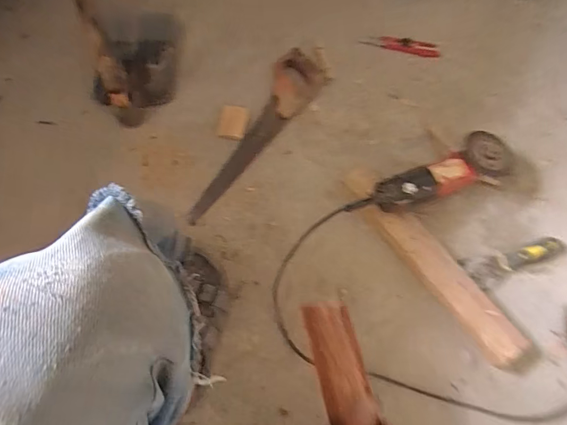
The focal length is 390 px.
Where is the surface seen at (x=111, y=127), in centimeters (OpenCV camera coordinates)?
(-37.6, -18.6, 83.9)

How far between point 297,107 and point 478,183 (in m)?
0.392

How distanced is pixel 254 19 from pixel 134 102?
764 millimetres

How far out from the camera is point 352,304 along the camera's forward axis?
69.8cm

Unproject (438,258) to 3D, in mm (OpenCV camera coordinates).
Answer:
(272, 81, 685)

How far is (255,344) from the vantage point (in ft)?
2.214

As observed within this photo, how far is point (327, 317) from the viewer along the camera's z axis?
20.61 inches

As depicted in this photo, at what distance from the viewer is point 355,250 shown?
71.6cm

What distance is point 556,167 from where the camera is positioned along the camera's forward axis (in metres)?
0.781

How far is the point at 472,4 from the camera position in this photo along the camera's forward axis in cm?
92.9

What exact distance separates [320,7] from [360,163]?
813 millimetres

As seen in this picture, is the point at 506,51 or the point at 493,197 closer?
the point at 493,197

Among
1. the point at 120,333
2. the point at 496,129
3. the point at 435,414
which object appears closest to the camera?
the point at 120,333

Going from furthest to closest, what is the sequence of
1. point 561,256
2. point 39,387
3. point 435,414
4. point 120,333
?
1. point 561,256
2. point 435,414
3. point 120,333
4. point 39,387

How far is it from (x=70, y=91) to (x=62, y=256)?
0.771m

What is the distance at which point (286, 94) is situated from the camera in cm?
82.3

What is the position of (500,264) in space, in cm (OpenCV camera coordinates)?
(39.5, 9.4, 71.3)

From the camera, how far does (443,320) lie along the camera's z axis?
68.3cm

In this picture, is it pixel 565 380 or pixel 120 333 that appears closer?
pixel 120 333

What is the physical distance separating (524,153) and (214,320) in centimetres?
68.5

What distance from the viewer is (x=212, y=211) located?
762 mm

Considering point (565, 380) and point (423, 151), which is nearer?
point (565, 380)

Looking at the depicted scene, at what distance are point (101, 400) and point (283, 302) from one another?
1.719 ft
